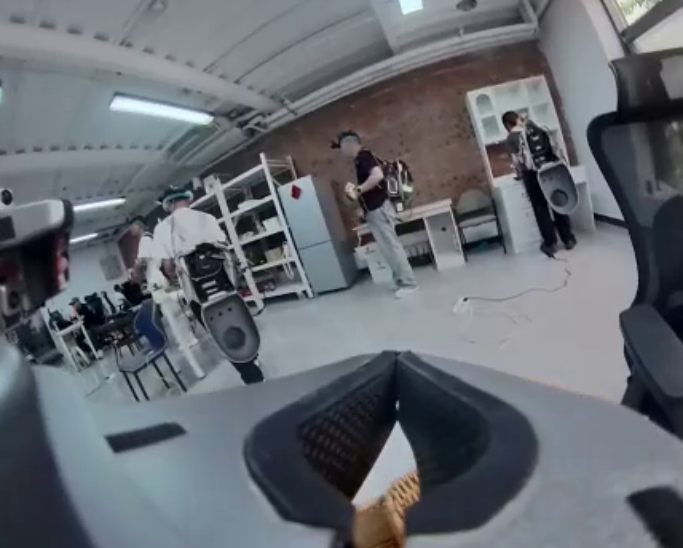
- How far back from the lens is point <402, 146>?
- 2.80 m
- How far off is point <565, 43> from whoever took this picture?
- 1.13 m
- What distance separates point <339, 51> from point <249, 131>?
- 1.83 m
